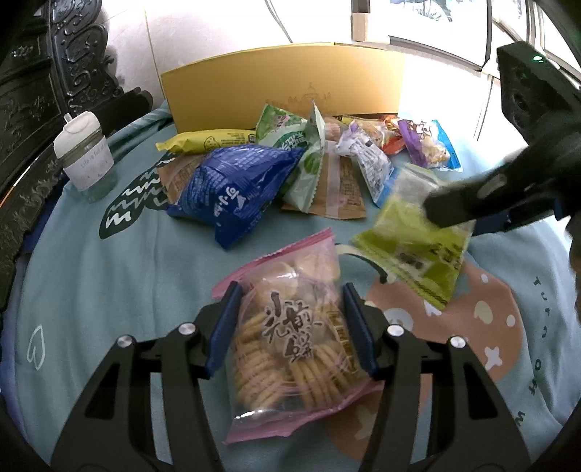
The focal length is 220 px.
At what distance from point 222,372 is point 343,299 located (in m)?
0.076

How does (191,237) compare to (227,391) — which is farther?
(191,237)

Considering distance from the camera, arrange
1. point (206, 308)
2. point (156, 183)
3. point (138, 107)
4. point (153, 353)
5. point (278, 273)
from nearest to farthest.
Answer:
point (153, 353)
point (206, 308)
point (278, 273)
point (156, 183)
point (138, 107)

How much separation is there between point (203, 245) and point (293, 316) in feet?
0.318

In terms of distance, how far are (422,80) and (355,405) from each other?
81.8cm

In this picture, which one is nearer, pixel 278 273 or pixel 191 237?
pixel 278 273

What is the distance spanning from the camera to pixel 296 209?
0.554ft

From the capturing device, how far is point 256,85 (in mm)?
214

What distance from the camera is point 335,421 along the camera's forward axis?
0.077 metres

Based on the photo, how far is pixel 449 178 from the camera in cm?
19.5

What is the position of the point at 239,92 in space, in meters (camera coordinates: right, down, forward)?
(-0.057, -0.159, 0.215)

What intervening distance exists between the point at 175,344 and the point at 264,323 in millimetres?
41

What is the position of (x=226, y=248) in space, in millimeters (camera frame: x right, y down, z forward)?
(-45, 12, 154)

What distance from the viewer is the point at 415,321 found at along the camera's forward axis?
0.356 ft

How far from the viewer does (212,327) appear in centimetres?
7.8

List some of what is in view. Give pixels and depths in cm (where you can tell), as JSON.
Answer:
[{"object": "open yellow cardboard box", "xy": [283, 84], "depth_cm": 22.0}, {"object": "pale blue printed cloth", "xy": [91, 291]}, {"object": "yellow-green plastic snack packet", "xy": [414, 247], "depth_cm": 13.2}, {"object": "white-lidded glass cup", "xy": [87, 153]}, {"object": "long yellow wrapper", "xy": [207, 142], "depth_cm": 19.4}, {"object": "flat brown paper packet", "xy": [341, 189], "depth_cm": 17.3}]

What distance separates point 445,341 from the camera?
0.314 feet

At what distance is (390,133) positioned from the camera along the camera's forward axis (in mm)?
221
